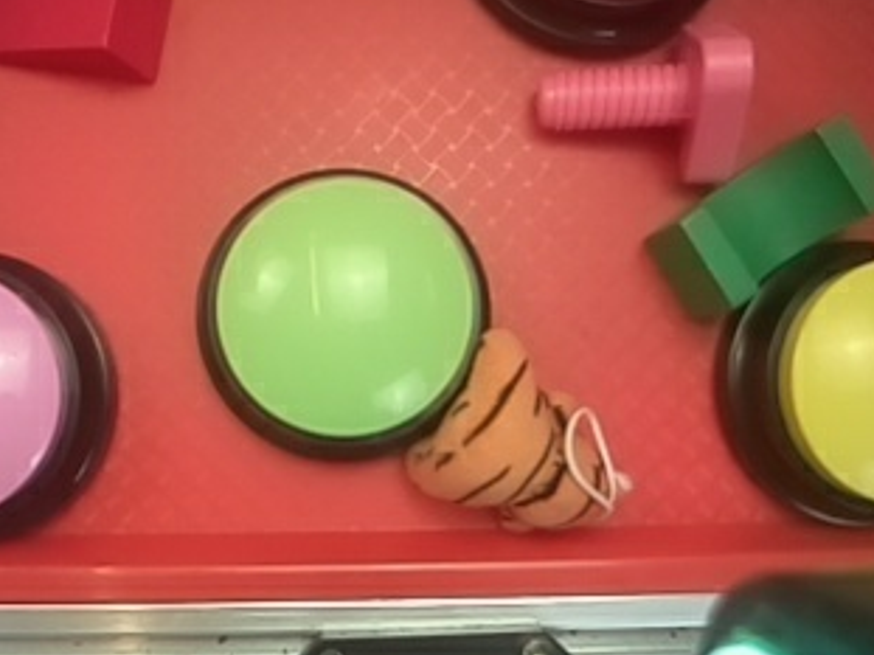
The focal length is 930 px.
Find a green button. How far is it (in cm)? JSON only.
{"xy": [347, 305], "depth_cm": 25.8}
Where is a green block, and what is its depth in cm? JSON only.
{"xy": [765, 217], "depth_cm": 28.0}
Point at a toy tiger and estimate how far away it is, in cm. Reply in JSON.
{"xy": [510, 465], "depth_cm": 25.7}
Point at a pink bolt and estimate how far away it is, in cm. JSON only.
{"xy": [653, 99], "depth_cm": 27.1}
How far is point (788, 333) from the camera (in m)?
0.267
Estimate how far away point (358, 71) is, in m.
0.294
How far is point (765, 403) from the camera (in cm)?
27.1
